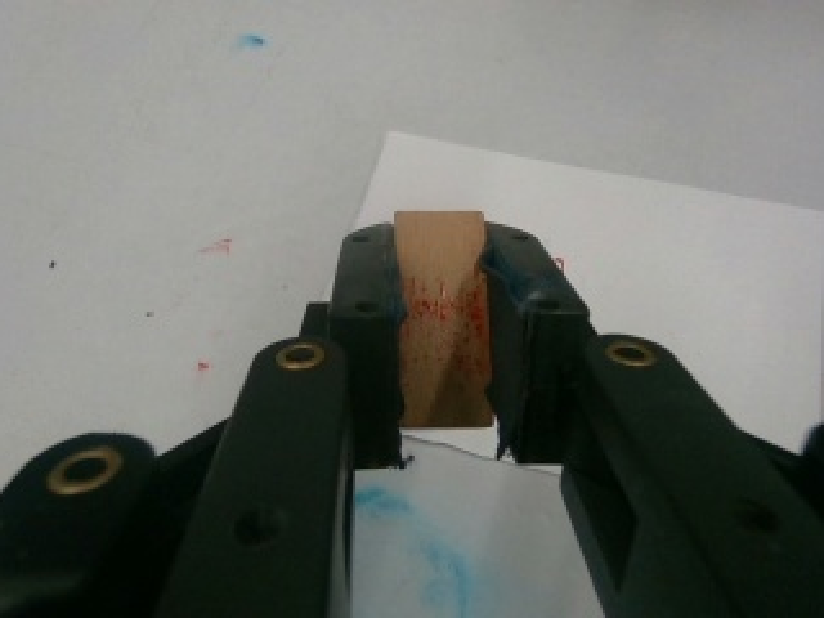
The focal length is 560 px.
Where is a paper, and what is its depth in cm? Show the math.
Pixel: (693, 263)
Opposite edges: (440, 141), (821, 342)
Apparent span = √((821 - 440)² + (342 - 141)²) = 431 px
Physical span ≈ 13.6 cm
Depth = focal length × physical span / apparent span = 560 × 13.6 / 431 = 17.7 cm
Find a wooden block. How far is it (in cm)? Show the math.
Pixel: (439, 238)
Opposite edges: (439, 213), (447, 427)
Apparent span = √((447 - 439)² + (427 - 213)²) = 214 px
Physical span ≈ 4.1 cm
Depth = focal length × physical span / apparent span = 560 × 4.1 / 214 = 10.7 cm
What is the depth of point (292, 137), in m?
0.210
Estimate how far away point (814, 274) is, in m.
0.172
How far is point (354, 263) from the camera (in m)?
0.098
